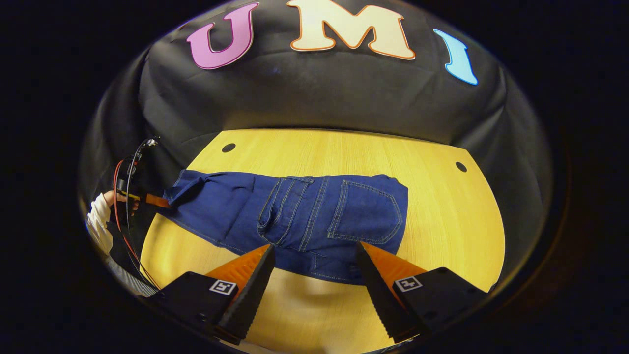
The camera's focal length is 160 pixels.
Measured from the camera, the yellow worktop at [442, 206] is 0.303m away.
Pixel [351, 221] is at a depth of 0.250m.
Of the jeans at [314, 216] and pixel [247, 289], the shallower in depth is pixel [247, 289].
